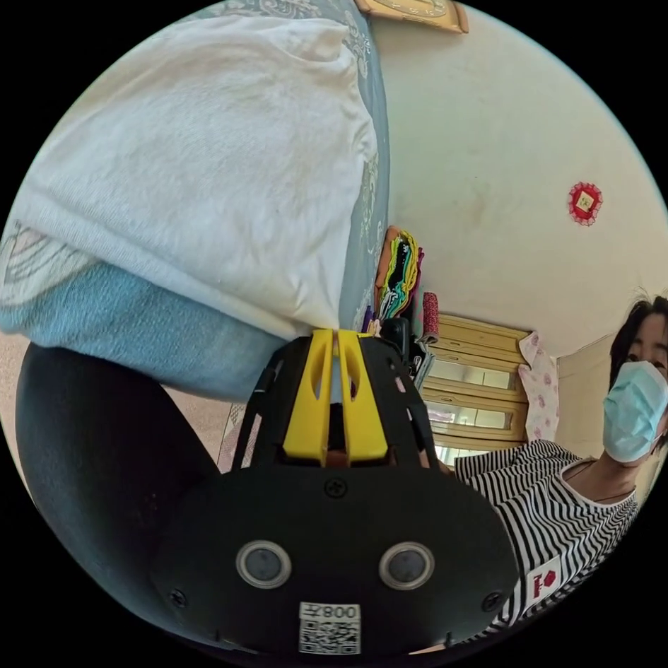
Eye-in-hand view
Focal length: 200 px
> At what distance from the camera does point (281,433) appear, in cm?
I'd estimate 7 centimeters.
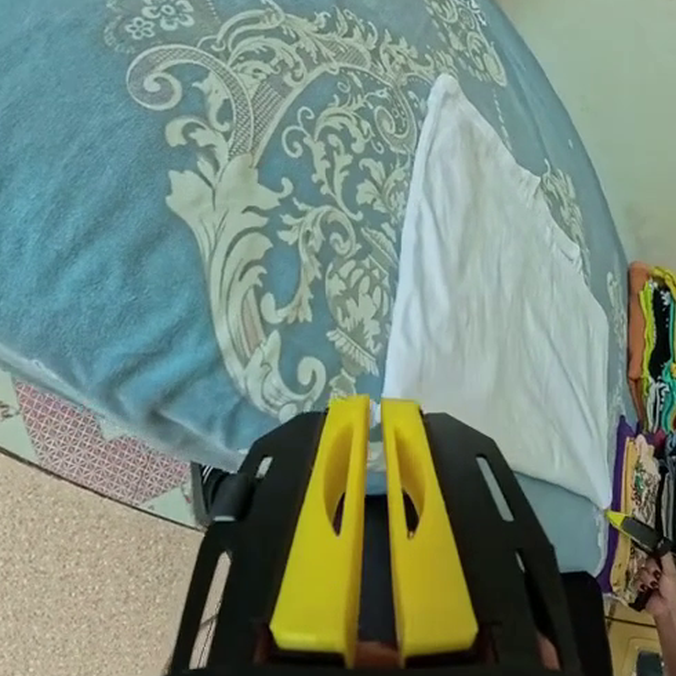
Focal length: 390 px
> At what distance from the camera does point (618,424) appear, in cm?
I'd estimate 85 centimeters.
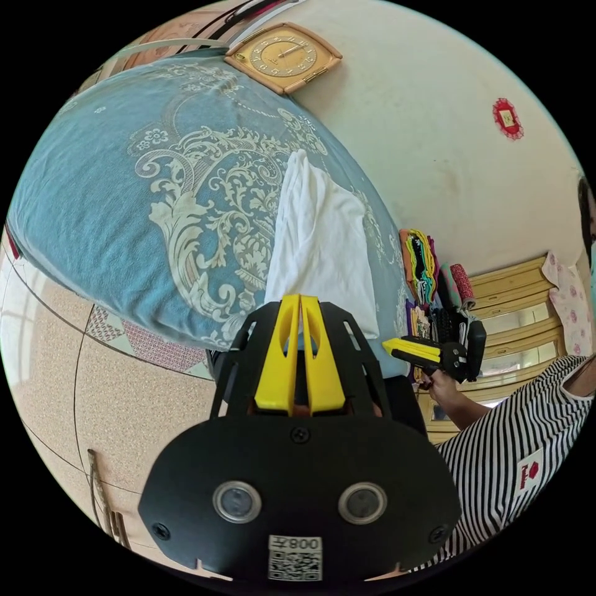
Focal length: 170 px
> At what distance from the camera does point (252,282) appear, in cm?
I'd estimate 24 centimeters.
